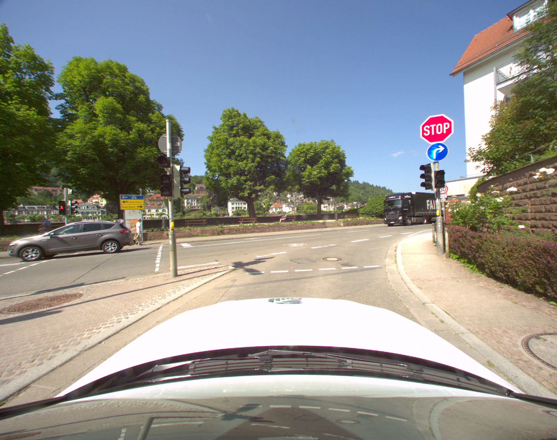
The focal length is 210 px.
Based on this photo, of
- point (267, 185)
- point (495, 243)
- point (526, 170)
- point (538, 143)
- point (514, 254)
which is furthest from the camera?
point (267, 185)

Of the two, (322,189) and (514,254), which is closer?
(514,254)

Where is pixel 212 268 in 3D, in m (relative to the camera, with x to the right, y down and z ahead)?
(-2.09, 1.48, 6.25)

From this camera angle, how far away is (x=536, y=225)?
5.08m

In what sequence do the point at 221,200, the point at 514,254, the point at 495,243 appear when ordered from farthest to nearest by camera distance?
the point at 221,200 → the point at 495,243 → the point at 514,254

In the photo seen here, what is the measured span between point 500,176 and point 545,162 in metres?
2.12

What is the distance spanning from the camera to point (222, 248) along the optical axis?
34.4ft

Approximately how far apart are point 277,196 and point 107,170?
1753 cm

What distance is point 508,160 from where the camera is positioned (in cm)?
705

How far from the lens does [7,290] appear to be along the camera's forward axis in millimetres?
4970

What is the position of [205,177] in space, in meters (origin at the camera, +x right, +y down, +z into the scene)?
(-10.59, -5.50, 28.57)

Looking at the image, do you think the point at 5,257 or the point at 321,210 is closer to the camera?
the point at 5,257

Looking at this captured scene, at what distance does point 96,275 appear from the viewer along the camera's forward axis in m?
6.14

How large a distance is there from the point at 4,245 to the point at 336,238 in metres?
20.3

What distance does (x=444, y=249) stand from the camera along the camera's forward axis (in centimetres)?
635

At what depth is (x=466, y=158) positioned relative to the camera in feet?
24.8

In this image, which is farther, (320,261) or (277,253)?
(277,253)

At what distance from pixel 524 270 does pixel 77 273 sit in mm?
10688

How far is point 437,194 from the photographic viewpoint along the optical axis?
42.0 ft

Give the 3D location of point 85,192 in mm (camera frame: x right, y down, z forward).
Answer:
(-16685, -2168, 17692)

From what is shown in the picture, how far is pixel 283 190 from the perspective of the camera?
90.0 feet

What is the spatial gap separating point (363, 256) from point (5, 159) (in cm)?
2656

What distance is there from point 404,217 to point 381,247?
1722cm
